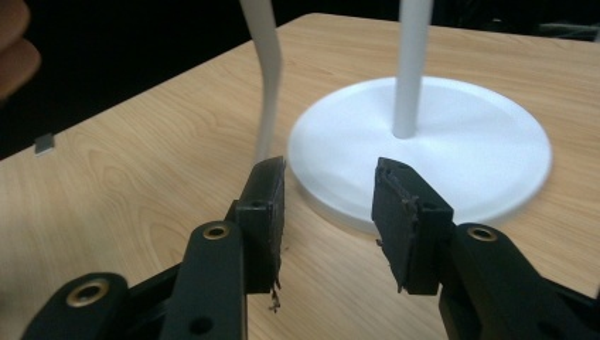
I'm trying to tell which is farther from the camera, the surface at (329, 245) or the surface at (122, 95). the surface at (122, 95)
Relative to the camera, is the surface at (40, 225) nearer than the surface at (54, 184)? yes
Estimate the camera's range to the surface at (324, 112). 31.7cm
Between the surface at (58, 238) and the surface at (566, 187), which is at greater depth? the surface at (58, 238)
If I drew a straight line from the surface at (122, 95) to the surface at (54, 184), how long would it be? 31.2cm
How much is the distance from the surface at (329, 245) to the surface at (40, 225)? 26.7cm
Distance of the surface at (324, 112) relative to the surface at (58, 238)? 26.7cm
